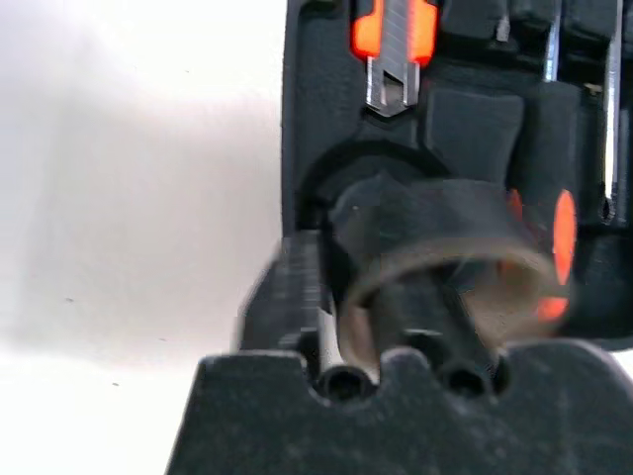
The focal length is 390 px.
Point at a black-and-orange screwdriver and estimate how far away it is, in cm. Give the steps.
Position in the image: (544, 187)
Opposite edges: (518, 141), (576, 143)
Size in pixels = sqrt((576 - 518)^2 + (143 - 141)^2) = 58 px
Physical size: about 2.1 cm
Depth = focal length * physical size / size in pixels = 390 * 2.1 / 58 = 14.1 cm
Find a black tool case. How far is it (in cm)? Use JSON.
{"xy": [467, 118], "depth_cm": 13.6}
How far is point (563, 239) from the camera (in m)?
0.134
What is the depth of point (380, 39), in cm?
13.5
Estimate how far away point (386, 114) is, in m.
0.135
